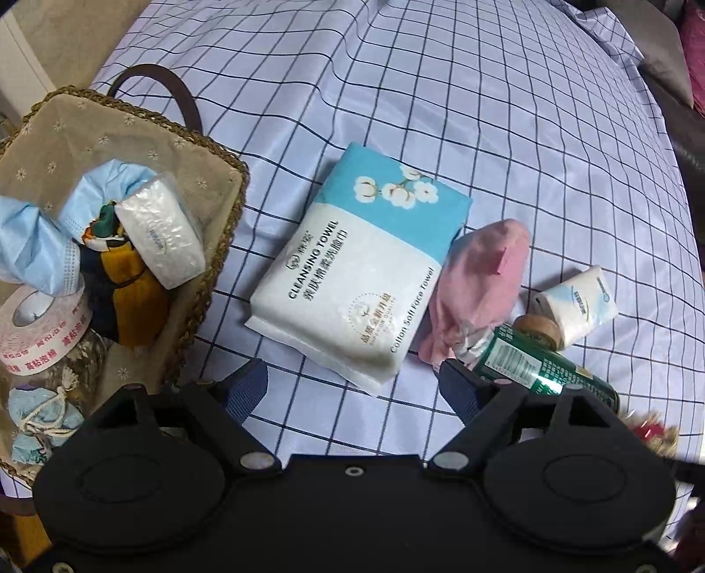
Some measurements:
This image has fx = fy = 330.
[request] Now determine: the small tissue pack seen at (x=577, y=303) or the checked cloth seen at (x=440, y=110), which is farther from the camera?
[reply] the checked cloth
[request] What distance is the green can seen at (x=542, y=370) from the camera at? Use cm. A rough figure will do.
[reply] approximately 19 centimetres
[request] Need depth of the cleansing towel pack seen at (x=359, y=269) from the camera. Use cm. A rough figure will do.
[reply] approximately 19 centimetres
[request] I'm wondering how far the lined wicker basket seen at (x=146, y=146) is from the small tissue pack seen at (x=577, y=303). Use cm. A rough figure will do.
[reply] approximately 33 centimetres
